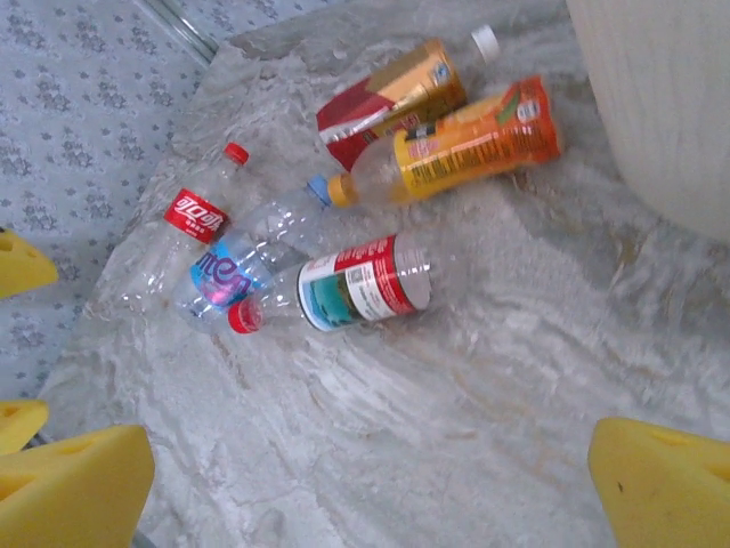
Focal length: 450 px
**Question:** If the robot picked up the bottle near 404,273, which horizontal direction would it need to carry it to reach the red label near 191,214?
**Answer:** left

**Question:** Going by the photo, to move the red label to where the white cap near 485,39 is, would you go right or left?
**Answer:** right

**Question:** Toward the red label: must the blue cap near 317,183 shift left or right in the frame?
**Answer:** left

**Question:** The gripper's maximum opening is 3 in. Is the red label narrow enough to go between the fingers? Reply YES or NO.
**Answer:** YES

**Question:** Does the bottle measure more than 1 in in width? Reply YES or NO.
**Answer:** YES

